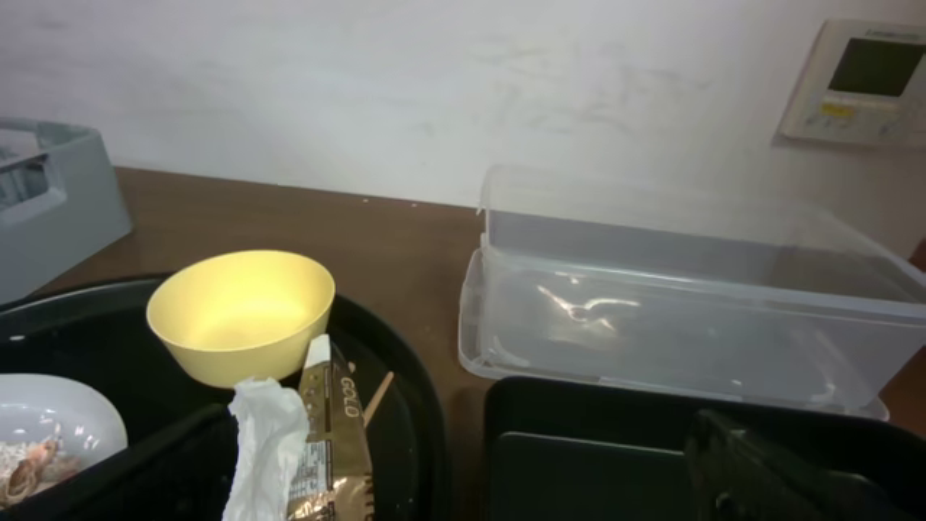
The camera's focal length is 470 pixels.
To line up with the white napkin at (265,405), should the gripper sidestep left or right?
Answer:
Left.
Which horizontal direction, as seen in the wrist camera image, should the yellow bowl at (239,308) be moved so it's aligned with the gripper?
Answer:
Right.
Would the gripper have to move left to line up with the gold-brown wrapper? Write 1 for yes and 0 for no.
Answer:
1
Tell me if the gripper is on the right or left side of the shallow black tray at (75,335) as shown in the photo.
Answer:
Right.
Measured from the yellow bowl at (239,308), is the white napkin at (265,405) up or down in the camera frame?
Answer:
Down.
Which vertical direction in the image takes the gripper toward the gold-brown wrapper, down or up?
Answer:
Down.
